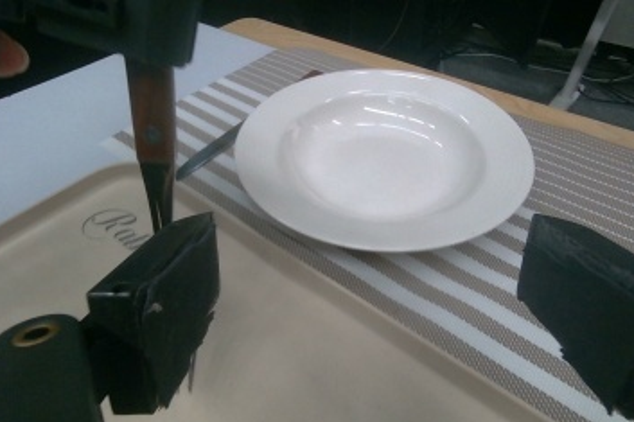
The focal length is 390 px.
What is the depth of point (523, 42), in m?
1.480
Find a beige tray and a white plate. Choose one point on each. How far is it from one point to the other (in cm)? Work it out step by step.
Beige tray: at (313, 363), depth ≈ 20.6 cm
White plate: at (385, 160), depth ≈ 31.2 cm
Difference in the image plane ≈ 13.3 cm
Depth difference = 31.2 − 20.6 = 10.6 cm
Total distance = √(difference in the image plane² + depth difference²) = √(13.3² + 10.6²) = 17.0 cm
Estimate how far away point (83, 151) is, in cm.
34.1
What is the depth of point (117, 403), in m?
0.068
